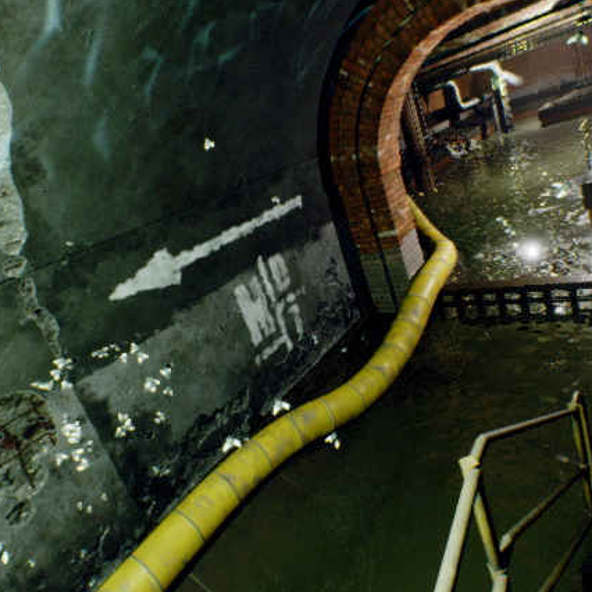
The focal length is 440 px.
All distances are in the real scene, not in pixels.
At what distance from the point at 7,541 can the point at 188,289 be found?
2423 mm

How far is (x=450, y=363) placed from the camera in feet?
19.9

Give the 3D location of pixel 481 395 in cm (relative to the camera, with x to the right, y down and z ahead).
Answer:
(224, 119, 544)

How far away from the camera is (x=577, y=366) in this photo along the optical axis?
5351 millimetres

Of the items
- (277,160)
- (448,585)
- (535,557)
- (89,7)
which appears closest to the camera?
(448,585)

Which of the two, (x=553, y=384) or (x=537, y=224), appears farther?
(x=537, y=224)

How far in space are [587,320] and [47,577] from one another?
265 inches

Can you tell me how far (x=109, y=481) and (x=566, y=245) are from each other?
22911mm

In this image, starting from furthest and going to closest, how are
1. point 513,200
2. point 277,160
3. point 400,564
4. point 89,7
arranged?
1. point 513,200
2. point 277,160
3. point 400,564
4. point 89,7

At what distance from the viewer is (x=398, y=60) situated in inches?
215

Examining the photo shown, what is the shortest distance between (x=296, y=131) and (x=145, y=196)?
2431 mm

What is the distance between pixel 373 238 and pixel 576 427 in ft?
13.2

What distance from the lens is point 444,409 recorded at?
5.43 metres

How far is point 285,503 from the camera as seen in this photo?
4.51 meters

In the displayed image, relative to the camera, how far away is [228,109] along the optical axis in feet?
14.4

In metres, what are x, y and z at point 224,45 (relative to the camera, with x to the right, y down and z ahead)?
(-0.62, -2.19, 3.81)

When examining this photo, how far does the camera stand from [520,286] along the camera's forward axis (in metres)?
6.11

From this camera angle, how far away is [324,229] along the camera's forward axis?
6.36 metres

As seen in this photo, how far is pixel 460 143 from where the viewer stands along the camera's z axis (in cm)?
3292

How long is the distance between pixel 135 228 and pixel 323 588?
3.42 m

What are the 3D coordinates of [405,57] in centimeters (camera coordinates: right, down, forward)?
(134, -294, 541)

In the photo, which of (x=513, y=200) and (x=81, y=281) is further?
(x=513, y=200)

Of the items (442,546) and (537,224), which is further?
(537,224)
